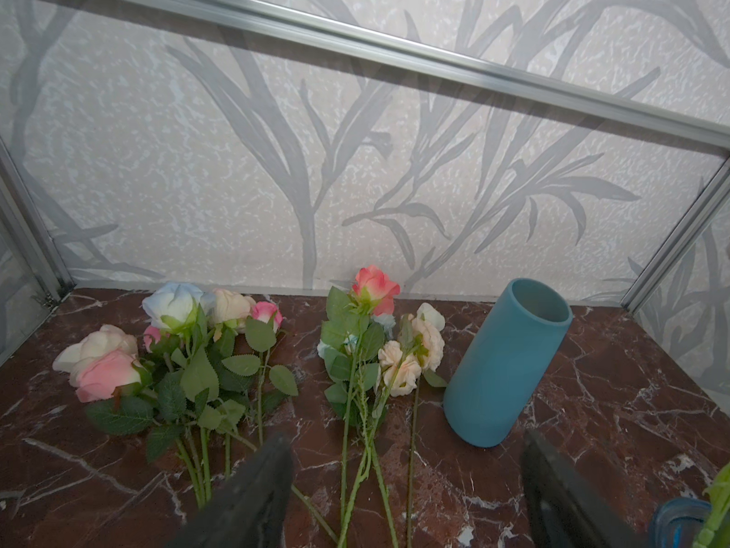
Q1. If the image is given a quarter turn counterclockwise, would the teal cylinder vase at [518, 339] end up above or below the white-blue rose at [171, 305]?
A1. above

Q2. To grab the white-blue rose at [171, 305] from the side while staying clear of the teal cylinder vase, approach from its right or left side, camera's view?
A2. left

